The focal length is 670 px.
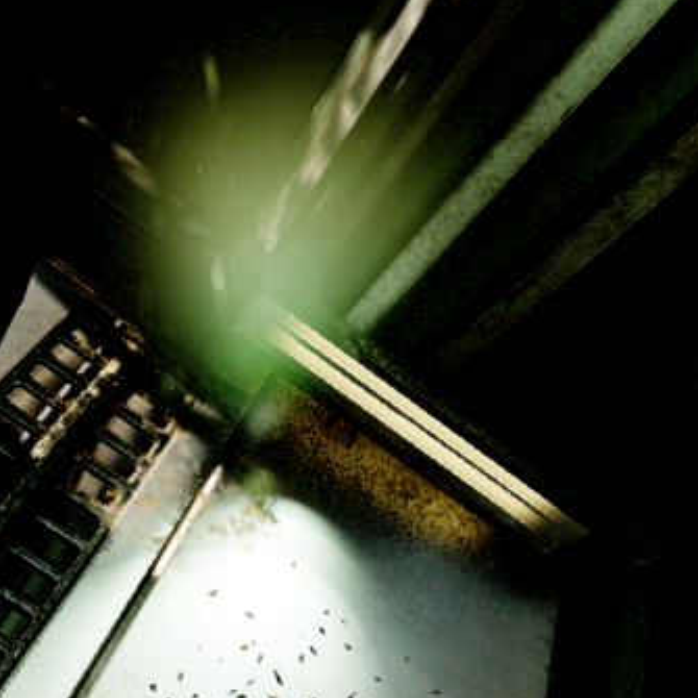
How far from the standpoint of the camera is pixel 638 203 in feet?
6.76

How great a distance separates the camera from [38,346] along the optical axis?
223cm

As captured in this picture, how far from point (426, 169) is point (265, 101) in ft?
3.34

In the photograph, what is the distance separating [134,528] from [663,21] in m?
1.93

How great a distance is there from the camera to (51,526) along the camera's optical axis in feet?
6.21

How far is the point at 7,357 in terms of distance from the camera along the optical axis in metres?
2.12

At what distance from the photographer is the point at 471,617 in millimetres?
2579

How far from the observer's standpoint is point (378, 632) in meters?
2.31

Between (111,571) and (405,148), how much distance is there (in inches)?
62.9

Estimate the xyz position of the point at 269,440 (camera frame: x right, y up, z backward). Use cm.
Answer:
(-32, -37, -255)

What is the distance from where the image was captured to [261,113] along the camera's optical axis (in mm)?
2907

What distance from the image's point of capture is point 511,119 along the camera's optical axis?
6.65 feet

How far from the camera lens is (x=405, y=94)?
7.40 ft

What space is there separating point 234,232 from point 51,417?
4.29 ft

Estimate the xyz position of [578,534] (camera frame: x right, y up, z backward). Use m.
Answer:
(0.93, -0.79, -2.83)

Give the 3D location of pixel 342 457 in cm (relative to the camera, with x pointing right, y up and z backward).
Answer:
(-4, -46, -270)

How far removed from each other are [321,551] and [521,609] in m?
0.95

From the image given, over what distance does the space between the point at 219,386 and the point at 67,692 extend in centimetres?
124
